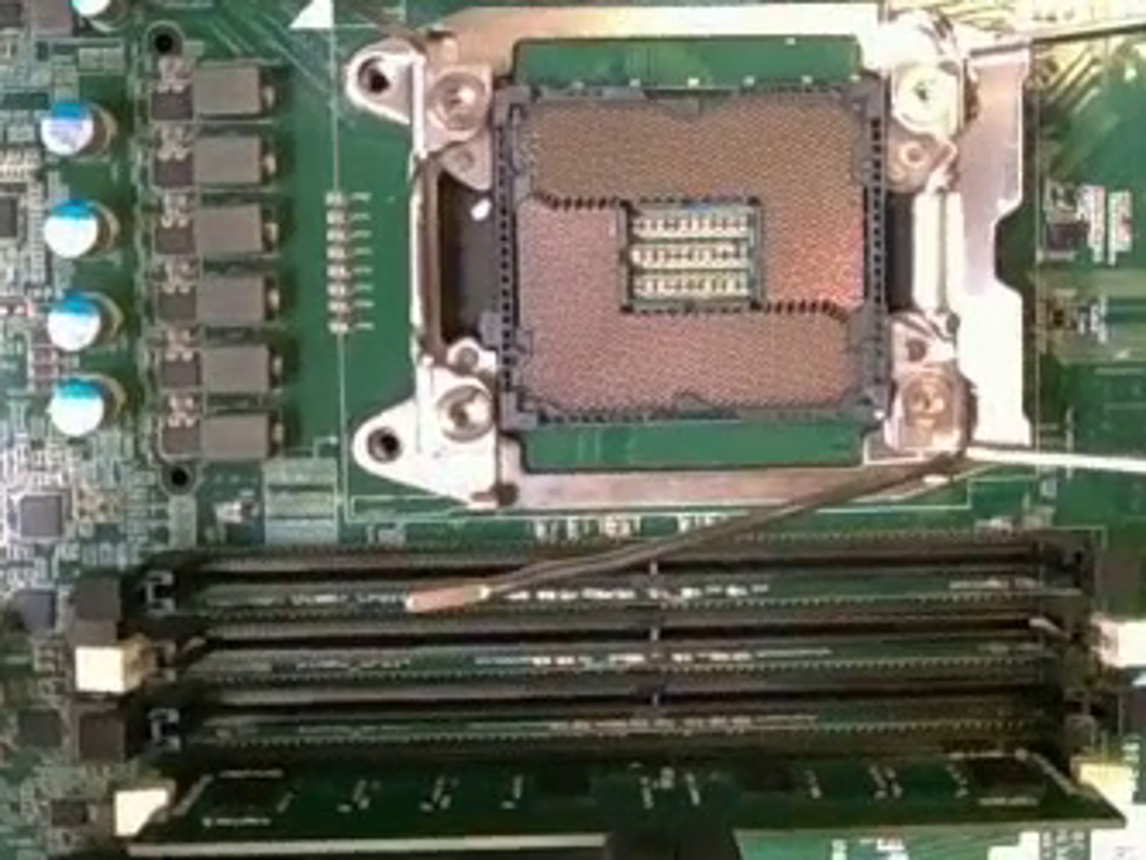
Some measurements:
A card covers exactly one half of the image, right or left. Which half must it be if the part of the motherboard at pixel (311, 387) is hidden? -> left
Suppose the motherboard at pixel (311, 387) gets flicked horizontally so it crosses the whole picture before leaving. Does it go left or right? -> right
